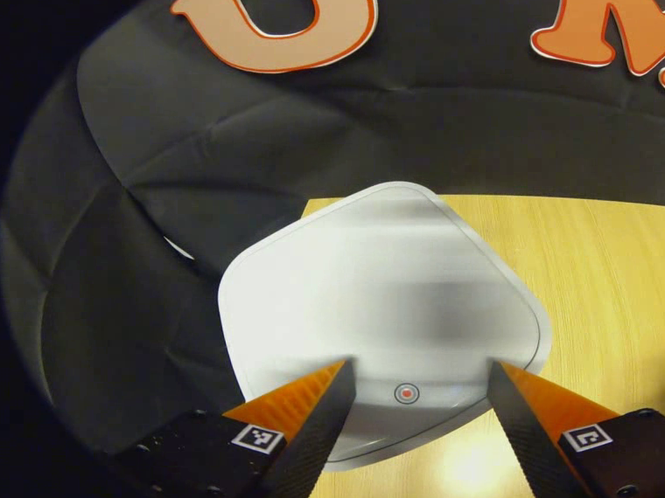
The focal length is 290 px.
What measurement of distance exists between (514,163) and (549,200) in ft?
0.62

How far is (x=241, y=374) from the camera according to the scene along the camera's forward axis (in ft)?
0.63

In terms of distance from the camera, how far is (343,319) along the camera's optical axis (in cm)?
19.0

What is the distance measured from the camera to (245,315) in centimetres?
22.4

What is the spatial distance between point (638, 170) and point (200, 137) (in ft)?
2.95

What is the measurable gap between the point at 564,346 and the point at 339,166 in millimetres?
594

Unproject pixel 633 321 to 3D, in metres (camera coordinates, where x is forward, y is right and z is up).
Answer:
(0.277, 0.546, -0.162)

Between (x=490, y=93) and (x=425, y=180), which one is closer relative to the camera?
(x=490, y=93)

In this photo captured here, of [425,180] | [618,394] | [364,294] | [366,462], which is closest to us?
[366,462]

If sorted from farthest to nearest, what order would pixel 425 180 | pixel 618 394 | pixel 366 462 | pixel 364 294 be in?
pixel 425 180 → pixel 618 394 → pixel 364 294 → pixel 366 462

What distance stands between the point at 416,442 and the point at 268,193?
0.65 m

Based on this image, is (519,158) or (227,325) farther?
(519,158)

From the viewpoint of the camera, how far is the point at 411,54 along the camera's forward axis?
0.28 m

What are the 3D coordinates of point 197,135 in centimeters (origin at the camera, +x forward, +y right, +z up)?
(48.0, -29.2, 24.9)

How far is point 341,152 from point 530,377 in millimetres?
520

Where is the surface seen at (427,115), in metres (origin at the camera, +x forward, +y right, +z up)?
(0.383, 0.136, 0.245)

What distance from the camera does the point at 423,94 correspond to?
1.135 ft

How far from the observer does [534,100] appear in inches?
10.98

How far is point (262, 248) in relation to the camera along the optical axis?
0.26 metres

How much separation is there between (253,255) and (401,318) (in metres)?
0.15

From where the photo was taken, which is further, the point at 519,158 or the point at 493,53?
the point at 519,158

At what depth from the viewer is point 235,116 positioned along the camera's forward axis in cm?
45.2

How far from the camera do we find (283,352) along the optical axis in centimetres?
19.2
